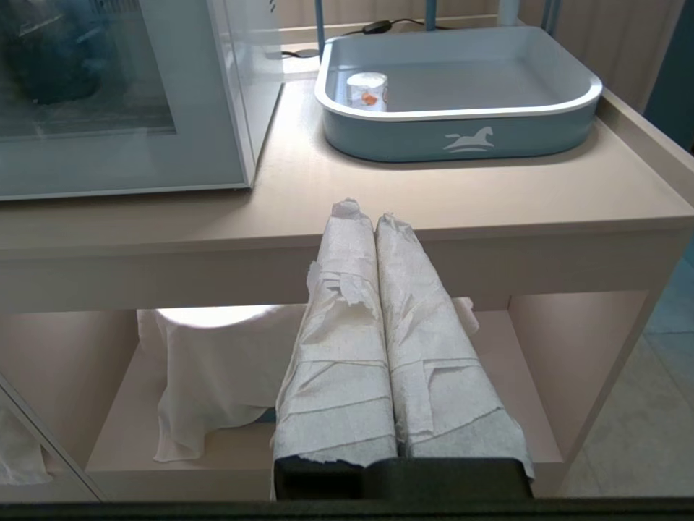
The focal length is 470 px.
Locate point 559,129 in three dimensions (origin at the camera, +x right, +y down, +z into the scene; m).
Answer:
(0.237, -0.145, 0.532)

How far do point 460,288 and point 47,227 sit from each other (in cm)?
44.0

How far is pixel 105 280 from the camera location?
0.49 m

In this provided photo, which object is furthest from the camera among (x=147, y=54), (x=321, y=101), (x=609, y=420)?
(x=609, y=420)

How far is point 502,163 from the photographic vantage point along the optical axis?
1.768ft

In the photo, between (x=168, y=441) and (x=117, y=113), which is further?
(x=168, y=441)

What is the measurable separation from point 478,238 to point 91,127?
15.60 inches

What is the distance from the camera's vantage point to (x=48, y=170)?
1.601 feet

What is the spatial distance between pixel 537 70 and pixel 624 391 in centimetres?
99.2

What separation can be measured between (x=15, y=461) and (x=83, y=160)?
612 millimetres

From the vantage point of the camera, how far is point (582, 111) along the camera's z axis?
532 millimetres

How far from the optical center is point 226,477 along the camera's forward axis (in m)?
0.80

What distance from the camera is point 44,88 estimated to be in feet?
1.43

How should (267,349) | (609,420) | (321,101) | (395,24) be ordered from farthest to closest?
1. (609,420)
2. (395,24)
3. (267,349)
4. (321,101)

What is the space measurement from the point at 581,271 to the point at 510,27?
0.48 metres

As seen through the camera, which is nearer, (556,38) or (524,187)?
(524,187)

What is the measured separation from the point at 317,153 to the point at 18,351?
510mm

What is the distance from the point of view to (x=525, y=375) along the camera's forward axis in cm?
90.2

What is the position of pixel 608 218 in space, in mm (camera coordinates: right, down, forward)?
(248, -39, 455)

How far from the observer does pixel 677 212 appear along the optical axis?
1.506 ft

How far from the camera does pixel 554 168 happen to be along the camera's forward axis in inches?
20.68

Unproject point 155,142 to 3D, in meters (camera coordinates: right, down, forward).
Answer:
(-0.193, -0.119, 0.470)

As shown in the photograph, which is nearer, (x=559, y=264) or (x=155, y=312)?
(x=559, y=264)
